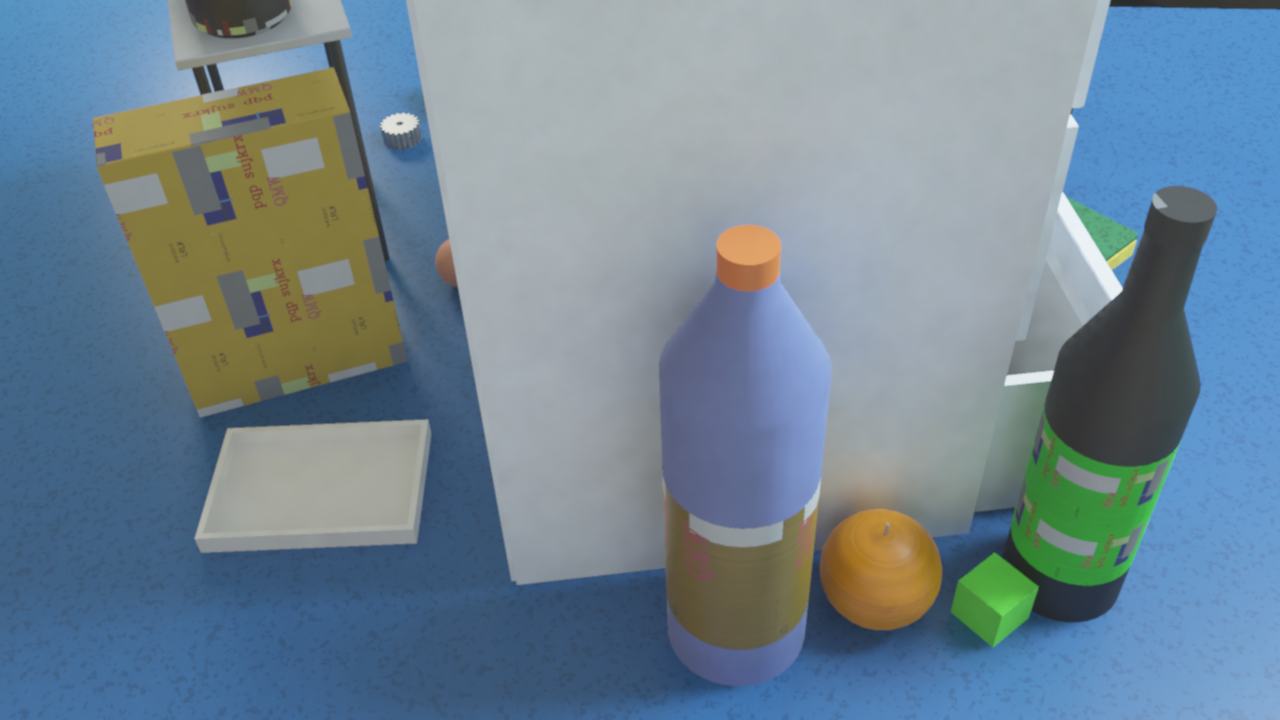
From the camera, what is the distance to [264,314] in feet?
2.934

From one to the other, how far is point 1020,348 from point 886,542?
23.8cm

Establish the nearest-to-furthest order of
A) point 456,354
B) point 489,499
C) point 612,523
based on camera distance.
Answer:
1. point 612,523
2. point 489,499
3. point 456,354

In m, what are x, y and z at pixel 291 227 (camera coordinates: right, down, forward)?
(-0.244, -0.093, 0.854)

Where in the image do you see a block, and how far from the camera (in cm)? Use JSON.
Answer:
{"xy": [994, 599], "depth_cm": 75.0}

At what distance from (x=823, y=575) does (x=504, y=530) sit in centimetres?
20.3

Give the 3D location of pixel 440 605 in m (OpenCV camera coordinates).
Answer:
(-0.131, 0.162, 0.803)

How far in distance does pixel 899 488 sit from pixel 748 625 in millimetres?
151

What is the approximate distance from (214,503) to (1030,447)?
56.0cm

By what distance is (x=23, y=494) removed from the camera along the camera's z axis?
886mm

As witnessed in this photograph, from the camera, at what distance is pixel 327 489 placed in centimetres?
87.5

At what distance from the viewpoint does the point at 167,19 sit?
55.20 inches

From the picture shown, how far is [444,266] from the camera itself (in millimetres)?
1011

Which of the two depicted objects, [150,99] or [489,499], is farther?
[150,99]

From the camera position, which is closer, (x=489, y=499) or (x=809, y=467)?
(x=809, y=467)

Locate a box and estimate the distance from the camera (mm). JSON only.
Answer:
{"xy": [254, 237], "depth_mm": 849}

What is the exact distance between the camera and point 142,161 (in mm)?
784

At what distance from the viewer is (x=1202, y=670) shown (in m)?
0.748

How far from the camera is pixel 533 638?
0.782 metres
